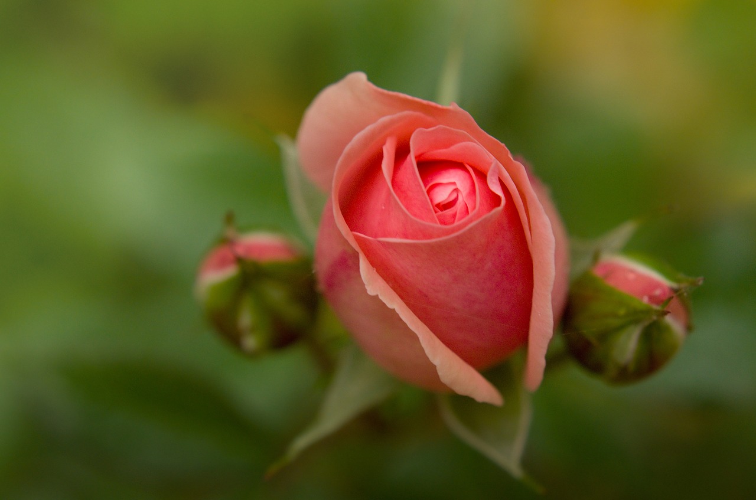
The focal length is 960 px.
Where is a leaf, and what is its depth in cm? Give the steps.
Pixel: (343, 399)
Endpoints: (270, 475), (377, 365)
Span in the image = √((377 - 270)² + (475 - 365)²) = 153 px
Physical span ≈ 2.2 cm
Depth = focal length · physical span / span in the image = 960 · 2.2 / 153 = 13.8 cm
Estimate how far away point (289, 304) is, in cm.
14.2
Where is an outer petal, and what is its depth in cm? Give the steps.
Pixel: (389, 322)
Endpoints: (315, 248), (495, 404)
Span in the image = √((495 - 315)² + (404 - 248)²) = 238 px
Physical span ≈ 2.8 cm
Depth = focal length · physical span / span in the image = 960 · 2.8 / 238 = 11.3 cm
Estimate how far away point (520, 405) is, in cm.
12.9
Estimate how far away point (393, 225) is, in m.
0.11
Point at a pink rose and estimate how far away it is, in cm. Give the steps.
Pixel: (430, 238)
Endpoints: (337, 84), (530, 388)
Span in the image = √((530 - 337)² + (388 - 84)²) = 360 px
Physical span ≈ 4.2 cm
Depth = focal length · physical span / span in the image = 960 · 4.2 / 360 = 11.2 cm
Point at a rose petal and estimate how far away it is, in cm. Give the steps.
Pixel: (464, 284)
Endpoints: (355, 233), (529, 315)
Span in the image = √((529 - 355)² + (315 - 233)²) = 192 px
Physical span ≈ 2.2 cm
Depth = focal length · physical span / span in the image = 960 · 2.2 / 192 = 11.0 cm
